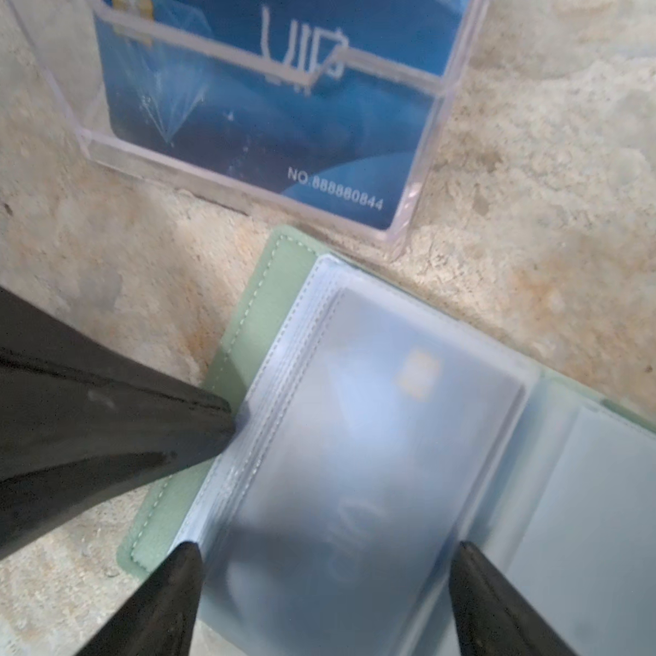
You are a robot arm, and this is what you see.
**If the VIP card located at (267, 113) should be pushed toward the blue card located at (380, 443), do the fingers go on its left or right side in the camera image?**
left

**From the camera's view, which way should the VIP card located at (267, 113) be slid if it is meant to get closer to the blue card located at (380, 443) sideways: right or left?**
right

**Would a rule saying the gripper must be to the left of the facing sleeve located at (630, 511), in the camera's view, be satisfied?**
yes

